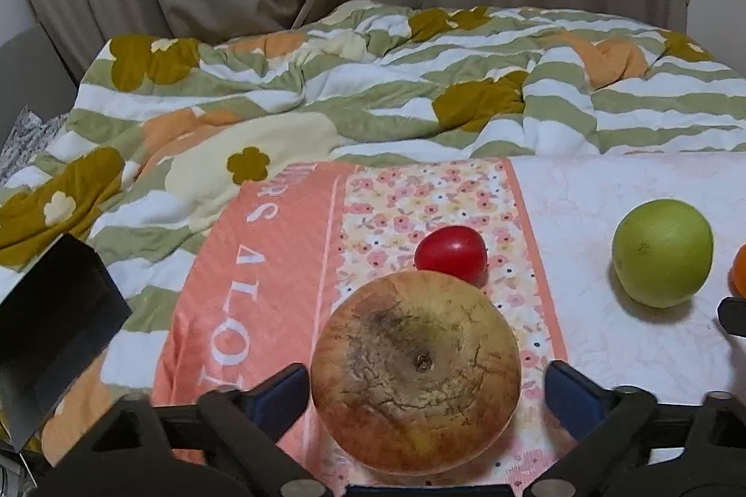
<question>Is the breadth of the blemished brown apple at (415, 374) smaller than 3cm?</question>
<answer>No</answer>
<question>How far back from the lens is the large green apple at (662, 251)? In cm, please.</question>
<answer>Roughly 16.8cm</answer>
<question>What is the direct line distance between the small red fruit at (450, 252) and the blemished brown apple at (415, 374)? In cm, please.</question>
<answer>Roughly 9.1cm</answer>
